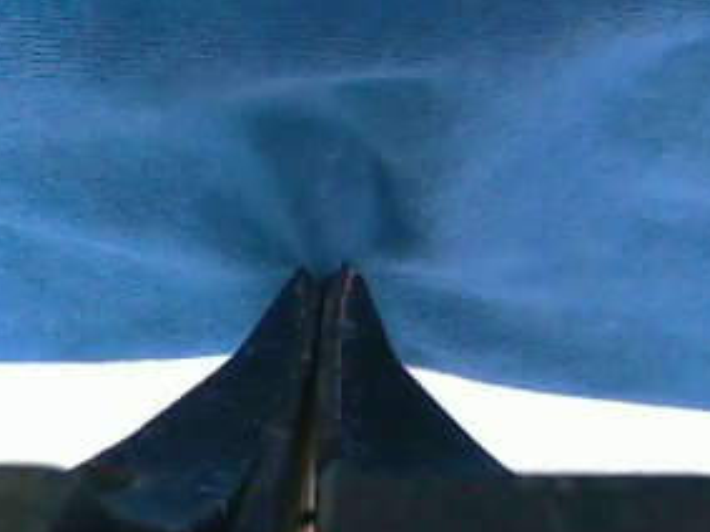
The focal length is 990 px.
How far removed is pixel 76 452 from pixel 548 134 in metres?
0.109

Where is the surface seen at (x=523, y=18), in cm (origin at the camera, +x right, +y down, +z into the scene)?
(1.9, -2.8, 11.2)

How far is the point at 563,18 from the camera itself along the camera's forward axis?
0.364ft

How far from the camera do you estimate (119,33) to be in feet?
0.364

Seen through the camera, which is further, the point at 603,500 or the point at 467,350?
the point at 467,350

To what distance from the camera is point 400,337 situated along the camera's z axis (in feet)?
0.531

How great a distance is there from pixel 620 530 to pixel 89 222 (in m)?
0.114

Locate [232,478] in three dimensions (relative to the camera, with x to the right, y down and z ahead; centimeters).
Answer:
(-0.9, 1.6, 7.7)

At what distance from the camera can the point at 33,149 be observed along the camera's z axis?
127mm

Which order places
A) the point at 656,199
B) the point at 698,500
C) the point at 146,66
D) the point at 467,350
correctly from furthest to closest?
the point at 467,350 → the point at 656,199 → the point at 146,66 → the point at 698,500

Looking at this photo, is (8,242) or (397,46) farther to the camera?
(8,242)

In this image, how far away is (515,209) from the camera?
0.454ft

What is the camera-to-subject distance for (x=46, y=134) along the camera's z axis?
12.4 centimetres

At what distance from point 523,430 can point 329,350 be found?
8.6 centimetres

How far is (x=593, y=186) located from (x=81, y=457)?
10.8 centimetres

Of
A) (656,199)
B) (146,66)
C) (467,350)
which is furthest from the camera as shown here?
(467,350)

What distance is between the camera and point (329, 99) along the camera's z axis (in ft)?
0.406

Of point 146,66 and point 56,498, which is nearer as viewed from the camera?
point 56,498

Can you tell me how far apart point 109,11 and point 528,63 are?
0.161ft

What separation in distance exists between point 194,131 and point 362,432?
5.4 cm

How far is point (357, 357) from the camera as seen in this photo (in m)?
0.109

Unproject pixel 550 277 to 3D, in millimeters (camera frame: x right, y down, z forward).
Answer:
(30, 2, 151)

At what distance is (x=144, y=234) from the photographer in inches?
5.49
